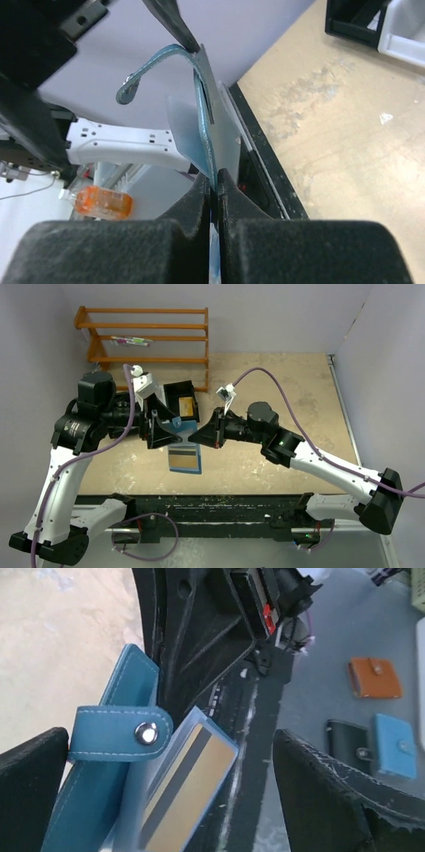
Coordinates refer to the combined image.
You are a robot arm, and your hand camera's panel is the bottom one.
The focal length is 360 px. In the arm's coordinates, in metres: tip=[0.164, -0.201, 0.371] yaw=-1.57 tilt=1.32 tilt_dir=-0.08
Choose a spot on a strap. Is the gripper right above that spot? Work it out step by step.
Strap: pixel (113, 733)
Going straight down, the gripper lands at: (171, 738)
Gap right in the picture ≈ -0.023 m
Gap up in the picture ≈ 0.000 m
Picture right, in the arm's axes = (cos(yaw), sin(yaw)) = (cos(-1.57), sin(-1.57)) = (0.001, -1.000)
Picture up, in the arm's axes = (-sin(yaw), cos(yaw)) = (1.000, 0.001)
Move = gap right * picture right + gap up * picture up = -0.023 * (0.001, -1.000) + 0.000 * (1.000, 0.001) = (0.000, 0.023) m
Goal = tip + move = (0.164, -0.201) + (0.000, 0.023) = (0.164, -0.178) m
Length of the move = sqrt(0.000^2 + 0.023^2) = 0.023 m
Lined up (within 0.02 m)? 0.023 >= 0.02, so no
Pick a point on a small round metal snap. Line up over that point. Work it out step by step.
Small round metal snap: pixel (142, 732)
Going straight down, the gripper lands at: (171, 738)
Gap right in the picture ≈ -0.012 m
Gap up in the picture ≈ 0.000 m
Picture right, in the arm's axes = (cos(yaw), sin(yaw)) = (cos(-1.57), sin(-1.57)) = (0.001, -1.000)
Picture up, in the arm's axes = (-sin(yaw), cos(yaw)) = (1.000, 0.001)
Move = gap right * picture right + gap up * picture up = -0.012 * (0.001, -1.000) + 0.000 * (1.000, 0.001) = (0.000, 0.012) m
Goal = tip + move = (0.164, -0.201) + (0.000, 0.012) = (0.164, -0.189) m
Length of the move = sqrt(0.000^2 + 0.012^2) = 0.012 m
Lined up already (within 0.02 m)? 0.012 < 0.02, so yes
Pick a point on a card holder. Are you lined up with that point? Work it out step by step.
Card holder: pixel (87, 814)
Going straight down, the gripper lands at: (171, 738)
Gap right in the picture ≈ -0.027 m
Gap up in the picture ≈ -0.025 m
Picture right, in the arm's axes = (cos(yaw), sin(yaw)) = (cos(-1.57), sin(-1.57)) = (0.001, -1.000)
Picture up, in the arm's axes = (-sin(yaw), cos(yaw)) = (1.000, 0.001)
Move = gap right * picture right + gap up * picture up = -0.027 * (0.001, -1.000) + (-0.025) * (1.000, 0.001) = (-0.025, 0.027) m
Goal = tip + move = (0.164, -0.201) + (-0.025, 0.027) = (0.139, -0.174) m
Length of the move = sqrt((-0.025)^2 + 0.027^2) = 0.037 m
Lined up (within 0.02 m)? 0.037 >= 0.02, so no
